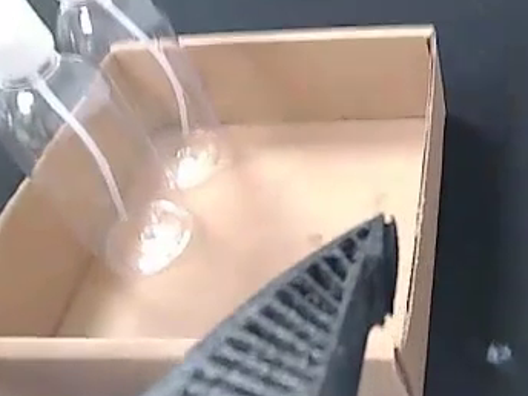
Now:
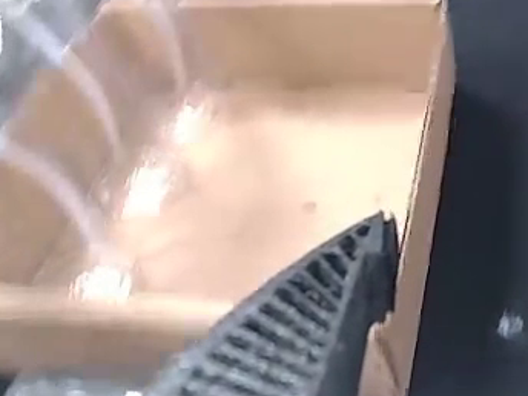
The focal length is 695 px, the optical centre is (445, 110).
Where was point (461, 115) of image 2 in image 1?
[453, 146]
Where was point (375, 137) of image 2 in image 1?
[372, 169]
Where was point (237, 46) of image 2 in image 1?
[238, 87]
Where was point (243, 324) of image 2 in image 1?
on the gripper
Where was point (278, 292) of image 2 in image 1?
on the gripper
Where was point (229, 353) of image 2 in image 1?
on the gripper
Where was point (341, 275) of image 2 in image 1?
on the gripper
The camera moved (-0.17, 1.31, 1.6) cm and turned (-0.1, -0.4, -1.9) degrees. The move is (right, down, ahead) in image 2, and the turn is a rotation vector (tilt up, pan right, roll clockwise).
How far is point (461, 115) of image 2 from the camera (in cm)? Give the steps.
In image 1: (453, 146)
Lens distortion: small
With the camera's turn undone = (453, 146) rotated by (0.1, 0.4, 1.9) degrees = (457, 145)
Disparity in y = 145 - 115 = 30 px
Pixels from centre = 145 - 110 = 35 px
Depth = (focal length · move down - pixels from centre · move ahead) / disparity = (695 · 1.31 - 35 · 1.6) / 30 = (910.45 - 56) / 30 = 854.45 / 30 = 28.5 cm
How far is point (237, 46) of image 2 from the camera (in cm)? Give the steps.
In image 1: (238, 87)
Lens distortion: small
With the camera's turn undone = (238, 87) rotated by (0.1, 0.4, 1.9) degrees = (244, 79)
Disparity in y = 79 - 46 = 33 px
Pixels from centre = 79 - 110 = -31 px
Depth = (focal length · move down - pixels from centre · move ahead) / disparity = (695 · 1.31 - (-31) · 1.6) / 33 = (910.45 - (-49.6)) / 33 = 960.05 / 33 = 29.1 cm
